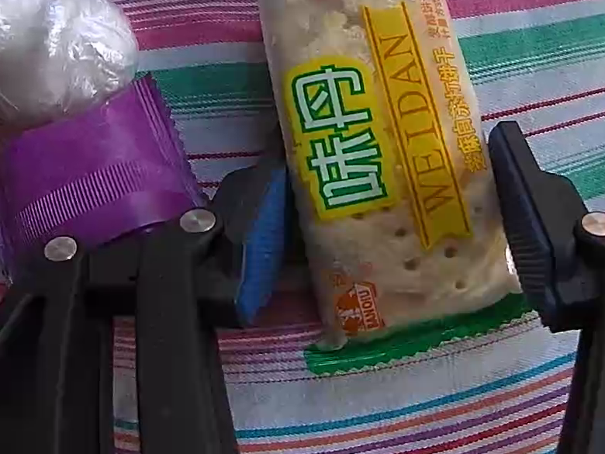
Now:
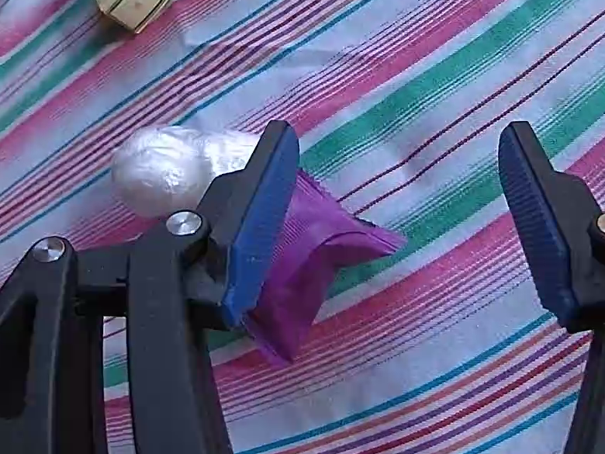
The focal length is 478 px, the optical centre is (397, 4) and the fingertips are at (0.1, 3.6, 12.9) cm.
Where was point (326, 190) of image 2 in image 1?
[180, 137]
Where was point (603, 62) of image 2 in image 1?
[587, 146]
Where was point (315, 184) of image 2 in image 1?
[169, 122]
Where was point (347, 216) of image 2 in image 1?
[192, 182]
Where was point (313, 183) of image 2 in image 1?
[167, 120]
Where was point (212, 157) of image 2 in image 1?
[54, 22]
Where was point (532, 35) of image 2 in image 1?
[524, 72]
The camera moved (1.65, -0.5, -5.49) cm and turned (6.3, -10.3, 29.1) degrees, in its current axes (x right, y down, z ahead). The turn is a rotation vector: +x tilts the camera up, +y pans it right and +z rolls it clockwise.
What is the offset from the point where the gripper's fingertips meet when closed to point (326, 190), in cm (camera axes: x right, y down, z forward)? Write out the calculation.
Match in image 1: (180, 137)
Lens distortion: too large to triangulate
Depth by eye ≈ 17.0 cm
Right of the camera ≈ -2.7 cm
Down from the camera ≈ 7.0 cm
Offset = (right, down, depth) - fingertips = (-2.7, 7.0, 17.0) - (0.1, 3.6, 12.9) = (-2.8, 3.4, 4.1) cm
Between the fingers? no
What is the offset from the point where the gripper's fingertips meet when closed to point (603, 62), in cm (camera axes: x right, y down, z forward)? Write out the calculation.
Match in image 1: (587, 146)
Lens distortion: significant, but it mostly cancels in the depth
Corrected for the turn = (587, 146) rotated by (-6.3, 10.3, -29.1) degrees = (768, 71)
Parallax in x = 768 - 603 = 165 px
Pixels from centre = 768 - 397 = 371 px
Depth = (focal length × move right - pixels from centre × move ahead) / parallax = (478 × 1.65 - 371 × (-5.49)) / 165 = (788.7 - (-2036.79)) / 165 = 2825.49 / 165 = 17.1 cm
Right of the camera ≈ 8.0 cm
Down from the camera ≈ 2.2 cm
Offset = (right, down, depth) - fingertips = (8.0, 2.2, 17.1) - (0.1, 3.6, 12.9) = (7.9, -1.4, 4.2) cm
Between the fingers? no
